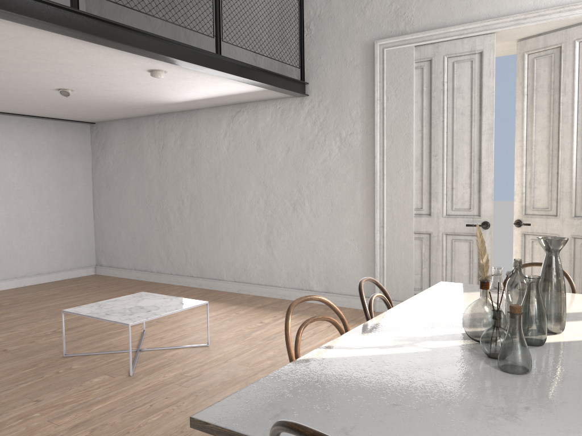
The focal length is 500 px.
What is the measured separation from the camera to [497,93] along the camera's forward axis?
41909mm

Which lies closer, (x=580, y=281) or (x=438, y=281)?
(x=580, y=281)

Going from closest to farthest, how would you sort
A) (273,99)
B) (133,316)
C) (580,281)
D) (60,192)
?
(133,316), (580,281), (273,99), (60,192)

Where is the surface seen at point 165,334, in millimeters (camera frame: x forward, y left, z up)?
(4809, 1201, -1067)

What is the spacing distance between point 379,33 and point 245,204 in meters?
2.61

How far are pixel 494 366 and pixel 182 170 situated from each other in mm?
5995

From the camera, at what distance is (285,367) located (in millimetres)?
1685

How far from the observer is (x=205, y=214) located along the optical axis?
692 cm

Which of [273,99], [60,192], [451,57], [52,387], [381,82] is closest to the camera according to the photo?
[52,387]

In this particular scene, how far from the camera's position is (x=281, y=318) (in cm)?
532

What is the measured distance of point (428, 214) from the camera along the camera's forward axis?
207 inches

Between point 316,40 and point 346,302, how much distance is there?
3039 millimetres

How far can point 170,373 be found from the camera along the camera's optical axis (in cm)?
377

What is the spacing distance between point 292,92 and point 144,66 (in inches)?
70.1

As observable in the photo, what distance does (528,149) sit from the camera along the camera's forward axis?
5004mm

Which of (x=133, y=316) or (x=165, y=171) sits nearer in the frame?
(x=133, y=316)

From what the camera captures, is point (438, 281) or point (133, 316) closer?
point (133, 316)

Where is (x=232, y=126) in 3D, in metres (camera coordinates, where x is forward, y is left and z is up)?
(6.56, 0.77, 1.25)

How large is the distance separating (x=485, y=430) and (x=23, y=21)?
3401mm

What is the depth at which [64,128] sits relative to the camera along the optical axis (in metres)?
7.81

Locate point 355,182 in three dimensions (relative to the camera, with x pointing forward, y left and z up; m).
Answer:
(5.64, -0.72, 0.45)

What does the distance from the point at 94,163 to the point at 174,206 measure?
193 cm

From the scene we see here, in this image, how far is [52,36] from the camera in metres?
3.54
